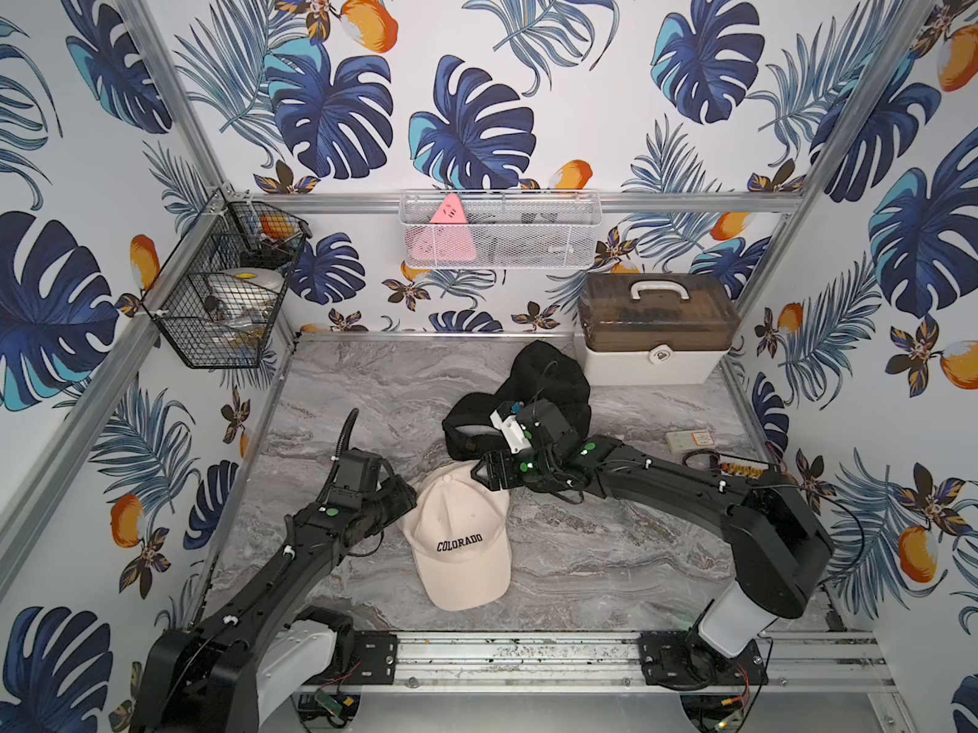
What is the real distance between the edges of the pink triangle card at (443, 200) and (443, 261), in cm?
11.6
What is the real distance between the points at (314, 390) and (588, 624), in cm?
80.6
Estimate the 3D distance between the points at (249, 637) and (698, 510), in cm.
48.1
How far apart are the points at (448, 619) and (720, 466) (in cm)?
64.4
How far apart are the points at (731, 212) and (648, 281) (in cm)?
21.9
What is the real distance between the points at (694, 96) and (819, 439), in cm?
69.5
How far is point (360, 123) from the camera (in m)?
0.841
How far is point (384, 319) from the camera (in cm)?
125.0
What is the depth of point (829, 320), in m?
0.891
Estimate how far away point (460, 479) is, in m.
0.814
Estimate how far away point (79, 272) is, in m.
0.618
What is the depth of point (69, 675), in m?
0.599
